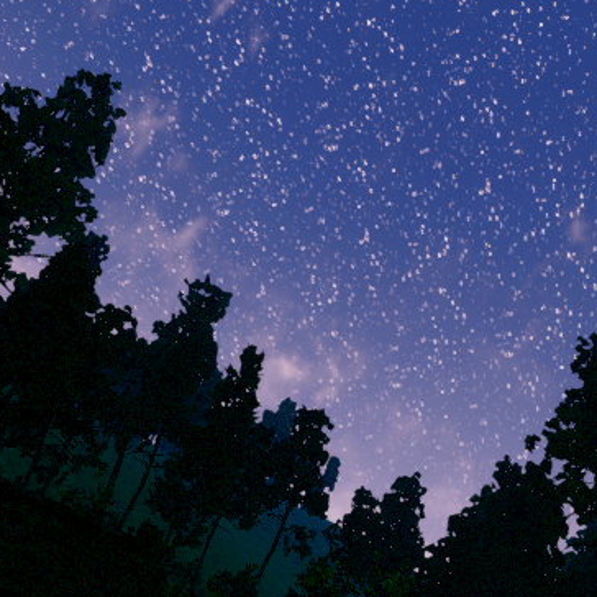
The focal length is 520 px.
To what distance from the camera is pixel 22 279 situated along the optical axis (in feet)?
223

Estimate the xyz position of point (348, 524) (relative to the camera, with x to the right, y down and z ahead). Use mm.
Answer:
(6879, 31144, 69413)

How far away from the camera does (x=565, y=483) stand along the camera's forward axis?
6097 centimetres

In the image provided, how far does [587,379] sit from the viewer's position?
65.7m

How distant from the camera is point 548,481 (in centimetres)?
7125

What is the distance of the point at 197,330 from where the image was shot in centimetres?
7434

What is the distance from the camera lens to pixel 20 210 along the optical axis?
61612mm

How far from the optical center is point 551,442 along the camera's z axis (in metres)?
63.3

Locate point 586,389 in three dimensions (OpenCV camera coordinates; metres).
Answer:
(37.14, 12.07, 69.26)

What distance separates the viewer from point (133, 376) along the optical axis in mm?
72429

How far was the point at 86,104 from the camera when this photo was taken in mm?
76145

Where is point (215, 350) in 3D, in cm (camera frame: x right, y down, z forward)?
(-1222, 771, 7589)

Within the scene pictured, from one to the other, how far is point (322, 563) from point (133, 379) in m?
39.0
